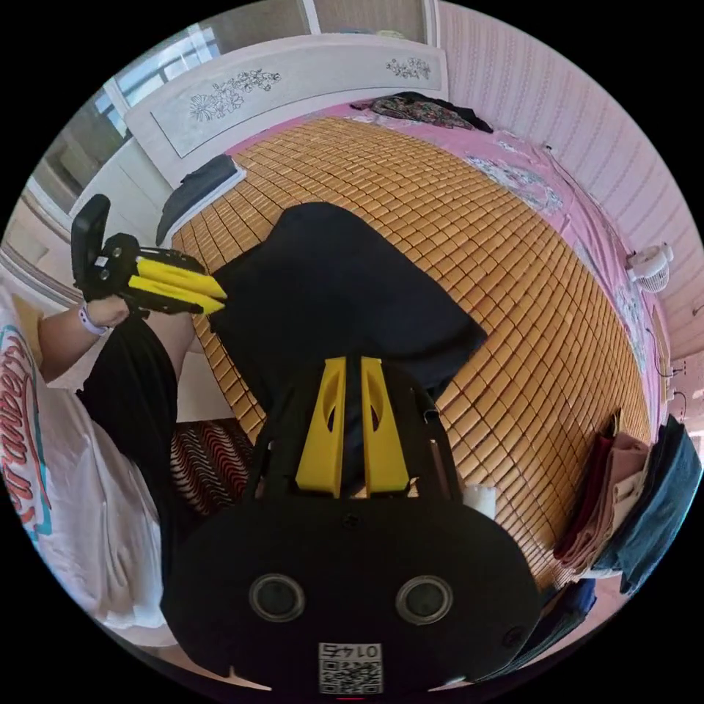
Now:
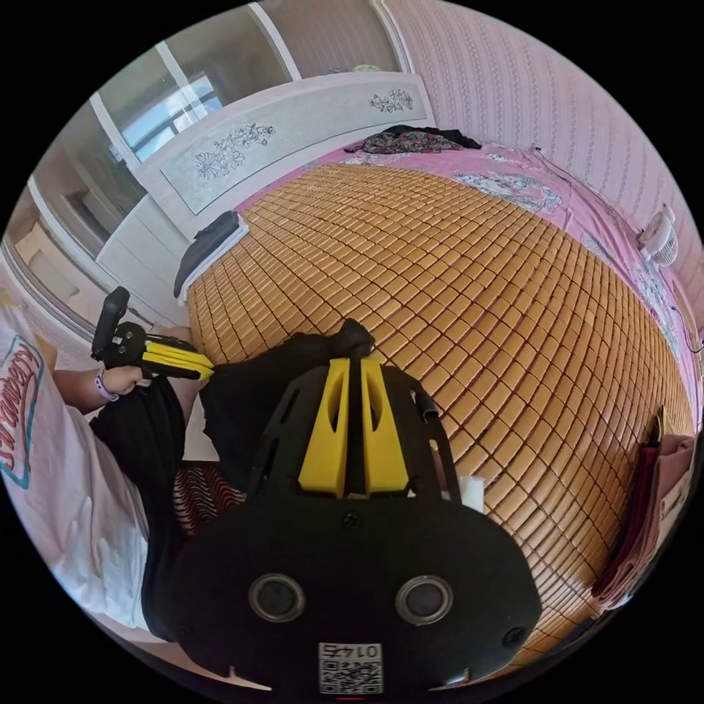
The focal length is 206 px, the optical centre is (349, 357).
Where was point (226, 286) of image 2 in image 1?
[222, 234]
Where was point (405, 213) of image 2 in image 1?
[418, 185]
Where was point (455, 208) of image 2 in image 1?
[466, 190]
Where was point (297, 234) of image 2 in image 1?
[304, 186]
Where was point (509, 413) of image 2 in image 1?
[497, 385]
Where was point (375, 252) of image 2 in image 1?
[389, 219]
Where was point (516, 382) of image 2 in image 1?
[505, 360]
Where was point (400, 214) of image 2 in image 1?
[413, 185]
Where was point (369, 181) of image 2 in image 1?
[380, 143]
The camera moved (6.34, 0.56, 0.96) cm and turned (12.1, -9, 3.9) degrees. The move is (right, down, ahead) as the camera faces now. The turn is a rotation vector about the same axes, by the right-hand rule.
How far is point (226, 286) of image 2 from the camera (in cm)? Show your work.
In image 1: (222, 234)
Lens distortion: too large to triangulate
Depth by eye ≈ 41.9 cm
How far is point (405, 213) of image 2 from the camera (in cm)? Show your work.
In image 1: (418, 185)
Lens distortion: too large to triangulate
Depth by eye ≈ 36.8 cm
